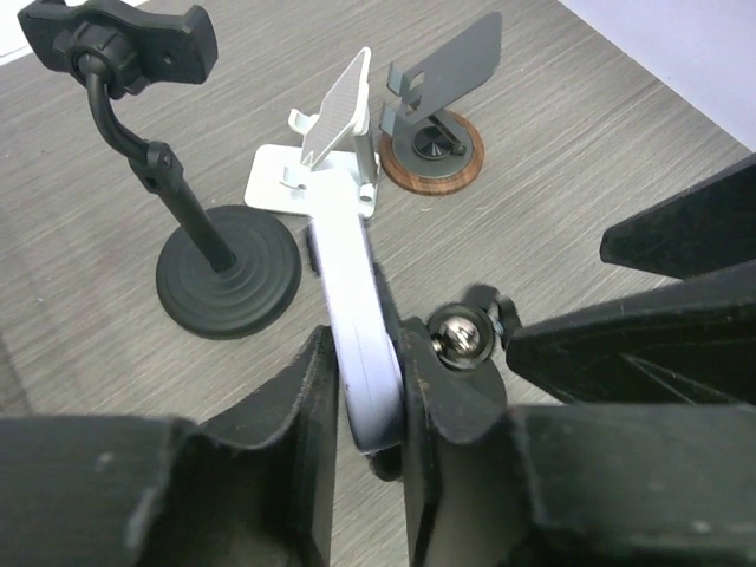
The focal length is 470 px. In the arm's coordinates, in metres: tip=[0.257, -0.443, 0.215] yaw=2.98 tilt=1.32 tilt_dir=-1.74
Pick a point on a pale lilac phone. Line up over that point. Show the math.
Pale lilac phone: pixel (360, 344)
Where the gripper would land: (368, 342)
Gap right in the image ≈ -0.002 m
Gap up in the image ≈ -0.015 m
Image right, in the arm's axes = (cos(yaw), sin(yaw)) = (cos(2.98), sin(2.98)) = (-0.987, 0.161)
Image up, in the arm's axes = (-sin(yaw), cos(yaw)) = (-0.161, -0.987)
Move = gap right * image right + gap up * image up = -0.002 * (-0.987, 0.161) + (-0.015) * (-0.161, -0.987) = (0.004, 0.014) m
New position = tip + move = (0.257, -0.443) + (0.004, 0.014) = (0.261, -0.429) m
Distance to move = sqrt(0.004^2 + 0.014^2) = 0.015 m
Lined up before the move (within 0.02 m)? 0.015 < 0.02, so yes
